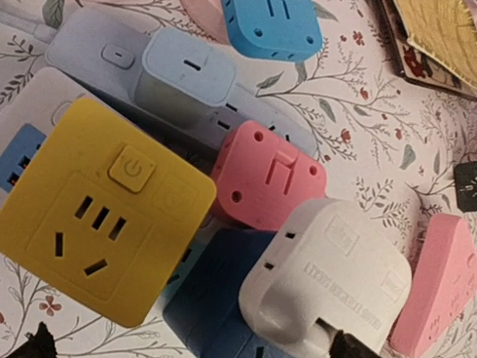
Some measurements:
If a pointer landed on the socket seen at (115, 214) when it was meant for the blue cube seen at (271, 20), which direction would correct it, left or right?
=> right
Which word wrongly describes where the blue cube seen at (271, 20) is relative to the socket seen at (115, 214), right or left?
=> left
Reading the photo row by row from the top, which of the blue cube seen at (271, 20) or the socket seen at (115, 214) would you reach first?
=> the blue cube
